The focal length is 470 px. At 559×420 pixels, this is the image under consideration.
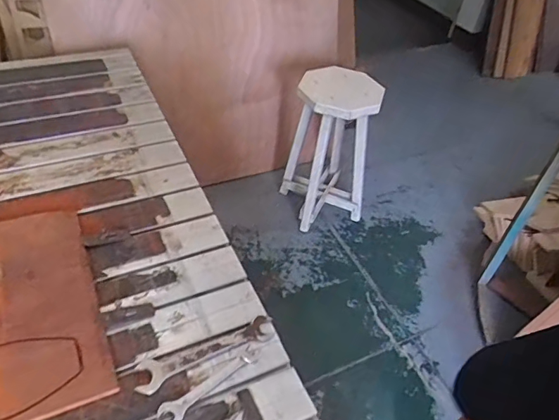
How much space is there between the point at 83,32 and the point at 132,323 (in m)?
1.343

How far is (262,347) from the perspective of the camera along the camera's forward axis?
843 mm

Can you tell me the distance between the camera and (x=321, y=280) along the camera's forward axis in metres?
1.907

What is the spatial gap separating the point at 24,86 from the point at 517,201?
1934 mm

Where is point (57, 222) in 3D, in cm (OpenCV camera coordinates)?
(-45.7, 2.5, 96.0)

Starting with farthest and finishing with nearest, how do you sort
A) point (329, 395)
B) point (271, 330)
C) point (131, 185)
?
1. point (329, 395)
2. point (131, 185)
3. point (271, 330)

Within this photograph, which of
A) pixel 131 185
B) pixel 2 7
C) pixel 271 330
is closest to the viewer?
pixel 271 330

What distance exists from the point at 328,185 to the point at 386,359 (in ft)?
2.673

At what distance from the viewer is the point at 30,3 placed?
5.627 ft

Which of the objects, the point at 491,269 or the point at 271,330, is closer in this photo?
the point at 271,330

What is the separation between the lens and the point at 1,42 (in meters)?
1.832

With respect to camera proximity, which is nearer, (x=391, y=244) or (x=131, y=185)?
(x=131, y=185)

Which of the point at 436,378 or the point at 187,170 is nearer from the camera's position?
the point at 187,170

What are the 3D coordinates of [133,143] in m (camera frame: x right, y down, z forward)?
(-0.382, -0.174, 1.222)

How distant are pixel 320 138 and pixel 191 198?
0.818m

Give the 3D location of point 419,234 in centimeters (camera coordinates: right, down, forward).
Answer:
(64.7, 11.2, 215.3)

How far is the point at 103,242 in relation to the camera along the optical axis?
3.184 feet

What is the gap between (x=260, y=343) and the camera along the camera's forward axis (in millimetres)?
846

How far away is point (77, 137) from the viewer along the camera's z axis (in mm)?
1203

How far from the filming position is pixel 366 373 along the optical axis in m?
1.629

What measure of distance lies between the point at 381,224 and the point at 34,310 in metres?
1.621

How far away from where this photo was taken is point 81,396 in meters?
0.742

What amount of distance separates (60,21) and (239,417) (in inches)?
63.16
